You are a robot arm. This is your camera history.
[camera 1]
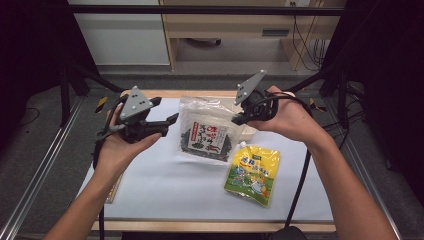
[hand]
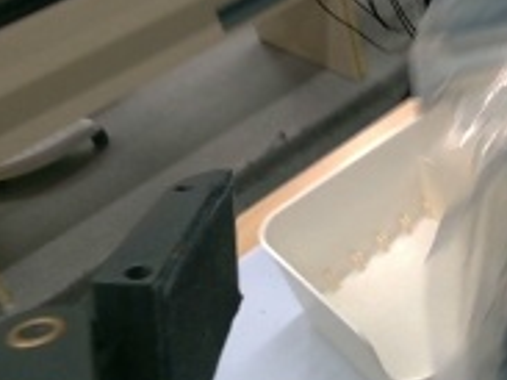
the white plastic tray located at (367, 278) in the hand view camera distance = 451 millimeters
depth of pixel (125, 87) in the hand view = 1487 millimeters
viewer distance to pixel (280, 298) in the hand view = 470 millimeters
